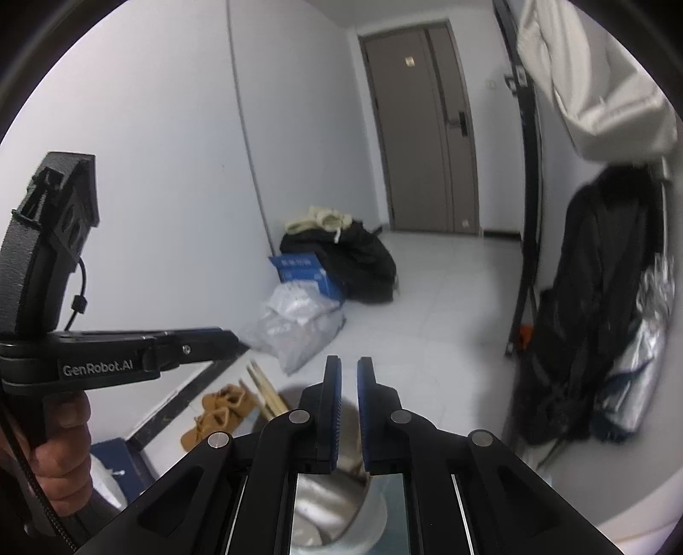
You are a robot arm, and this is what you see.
Looking through the camera, point (x=313, y=317) is about 115.7cm away.
Looking at point (x=304, y=86) and point (x=486, y=228), what sits nearer the lens is point (x=304, y=86).
Behind point (x=160, y=198), at a greater camera distance, sits point (x=418, y=191), by 144.4cm.
The depth at point (x=445, y=451) is 6.4cm.
As the crow flies, point (x=418, y=191) to point (x=486, y=228) is 69.8cm.
Measured in 3D, the distance from point (x=313, y=317) to point (x=445, y=451) is 110.9cm.
From the viewpoint of this photo, point (x=377, y=453) is 6.7cm away.
